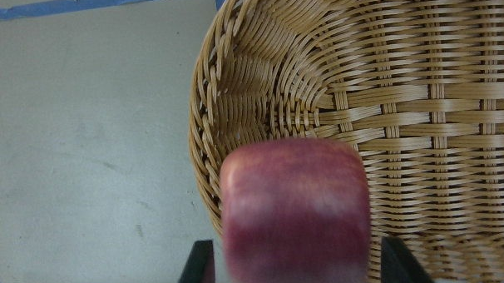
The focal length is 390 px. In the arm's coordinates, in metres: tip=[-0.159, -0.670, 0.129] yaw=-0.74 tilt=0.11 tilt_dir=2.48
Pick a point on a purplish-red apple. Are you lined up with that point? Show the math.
Purplish-red apple: pixel (295, 214)
Spot straight below the gripper: (297, 240)
Error right in the picture ≈ 0.000 m
Error up in the picture ≈ 0.012 m
Picture right, in the arm's axes = (cos(yaw), sin(yaw)) = (cos(-0.74), sin(-0.74)) = (0.738, -0.674)
Picture up, in the arm's axes = (-sin(yaw), cos(yaw)) = (0.674, 0.738)
Move = error right × picture right + error up × picture up = 0.000 × (0.738, -0.674) + 0.012 × (0.674, 0.738) = (0.008, 0.009) m
Target = tip + move = (-0.159, -0.670) + (0.008, 0.009) = (-0.151, -0.661) m
Distance to move = √(0.008² + 0.009²) = 0.012 m
Lined up (within 0.02 m)? 0.012 < 0.02, so yes
